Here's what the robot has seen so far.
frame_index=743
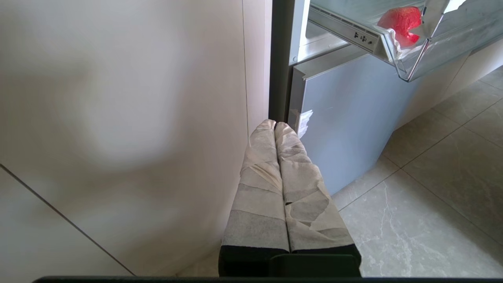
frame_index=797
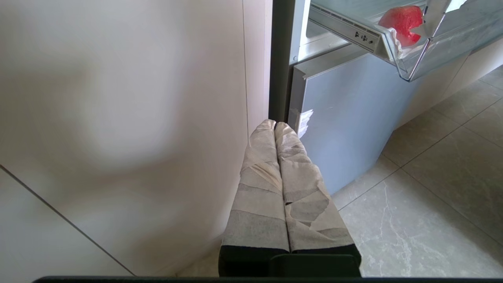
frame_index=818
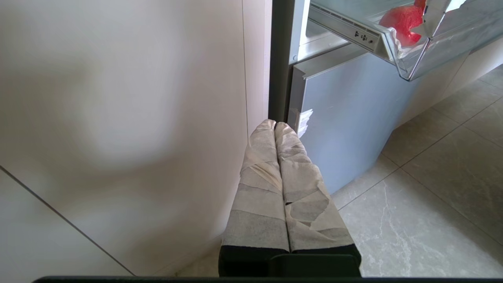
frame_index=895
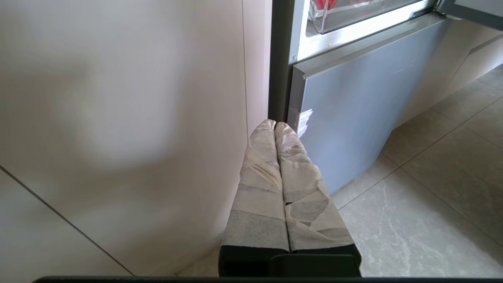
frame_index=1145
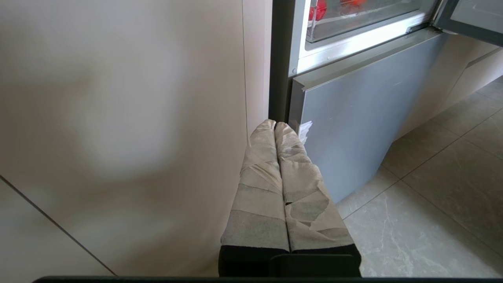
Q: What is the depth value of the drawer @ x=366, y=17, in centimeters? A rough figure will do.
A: 66 cm.
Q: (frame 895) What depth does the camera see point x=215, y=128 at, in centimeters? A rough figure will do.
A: 59 cm.
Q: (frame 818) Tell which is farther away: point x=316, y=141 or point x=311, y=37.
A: Point x=316, y=141.
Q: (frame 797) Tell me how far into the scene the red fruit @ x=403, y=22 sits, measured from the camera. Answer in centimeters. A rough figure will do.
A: 44 cm.
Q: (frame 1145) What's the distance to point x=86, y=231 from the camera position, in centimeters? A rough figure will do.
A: 53 cm.
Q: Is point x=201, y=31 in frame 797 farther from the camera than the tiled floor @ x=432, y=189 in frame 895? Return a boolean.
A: False
